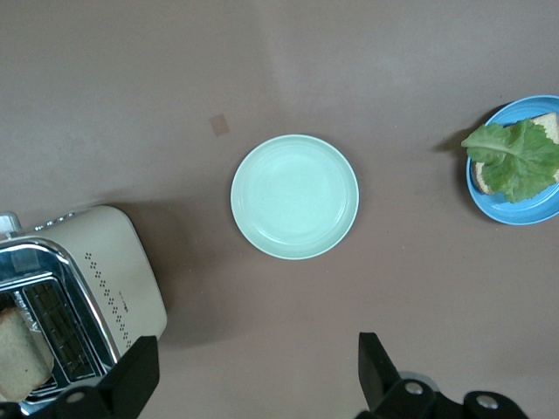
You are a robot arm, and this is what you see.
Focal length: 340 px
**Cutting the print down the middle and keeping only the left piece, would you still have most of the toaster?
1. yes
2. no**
1

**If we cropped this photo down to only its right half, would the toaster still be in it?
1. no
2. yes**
1

